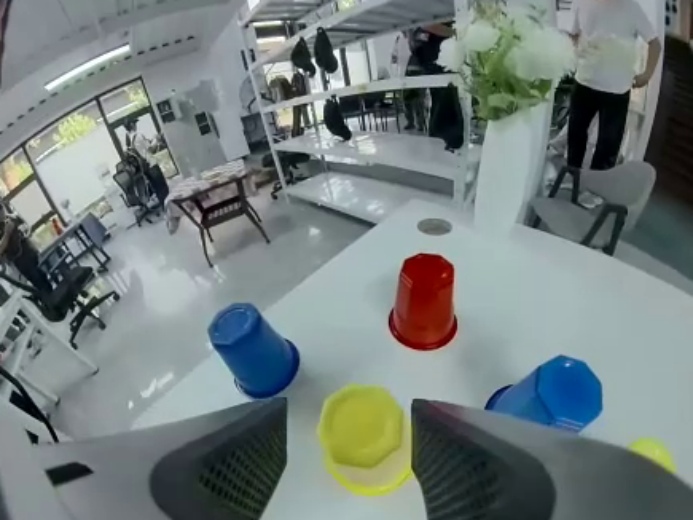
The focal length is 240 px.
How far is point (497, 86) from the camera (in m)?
0.20
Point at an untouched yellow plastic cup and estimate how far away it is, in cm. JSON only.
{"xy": [357, 410], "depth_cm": 14.2}
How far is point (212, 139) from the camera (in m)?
3.99
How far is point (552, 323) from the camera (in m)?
0.23
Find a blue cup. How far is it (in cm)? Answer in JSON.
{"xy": [262, 361], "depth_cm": 19.7}
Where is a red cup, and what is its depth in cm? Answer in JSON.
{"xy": [421, 321], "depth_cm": 21.9}
